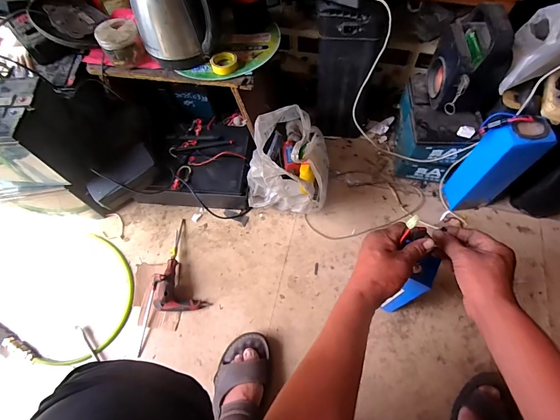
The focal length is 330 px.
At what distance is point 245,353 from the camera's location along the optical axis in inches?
26.78

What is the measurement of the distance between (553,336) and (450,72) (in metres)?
0.606

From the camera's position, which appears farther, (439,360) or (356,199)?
(356,199)

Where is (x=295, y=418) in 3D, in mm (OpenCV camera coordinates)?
(15, 200, 316)

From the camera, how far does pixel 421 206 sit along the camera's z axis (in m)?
0.865

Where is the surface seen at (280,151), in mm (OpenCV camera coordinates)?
(1, -161, 901)

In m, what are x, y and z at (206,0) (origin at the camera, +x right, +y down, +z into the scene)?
(-0.131, -0.372, 0.584)

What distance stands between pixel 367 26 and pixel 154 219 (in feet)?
2.245

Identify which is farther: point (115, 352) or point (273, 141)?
point (273, 141)

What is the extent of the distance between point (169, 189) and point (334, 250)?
1.433 ft

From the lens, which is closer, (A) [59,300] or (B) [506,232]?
(B) [506,232]

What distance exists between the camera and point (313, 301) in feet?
2.515

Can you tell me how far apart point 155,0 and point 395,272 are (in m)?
0.633

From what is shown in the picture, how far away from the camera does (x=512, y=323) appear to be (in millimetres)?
373

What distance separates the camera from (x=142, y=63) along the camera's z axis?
0.735m

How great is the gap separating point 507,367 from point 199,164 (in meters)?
0.712

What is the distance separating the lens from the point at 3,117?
2.058 ft

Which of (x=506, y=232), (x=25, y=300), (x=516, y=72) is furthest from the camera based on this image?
(x=25, y=300)

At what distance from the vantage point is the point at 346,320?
39.3 centimetres

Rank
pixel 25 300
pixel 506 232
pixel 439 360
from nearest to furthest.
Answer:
pixel 439 360
pixel 506 232
pixel 25 300

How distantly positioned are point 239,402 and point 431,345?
16.79 inches

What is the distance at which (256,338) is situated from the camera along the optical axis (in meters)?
0.708

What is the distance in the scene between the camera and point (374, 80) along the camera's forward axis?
2.930 feet
